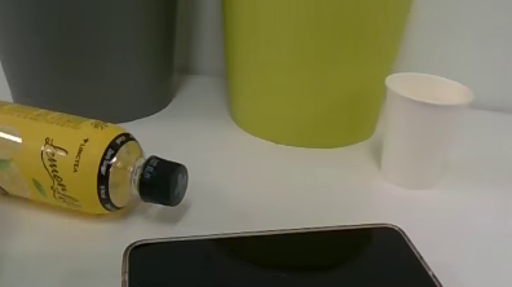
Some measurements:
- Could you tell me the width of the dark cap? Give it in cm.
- I'd say 3.0 centimetres.
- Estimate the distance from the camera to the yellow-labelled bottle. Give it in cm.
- Estimated at 32.1 centimetres.
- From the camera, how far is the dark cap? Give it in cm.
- That's 33.2 centimetres.
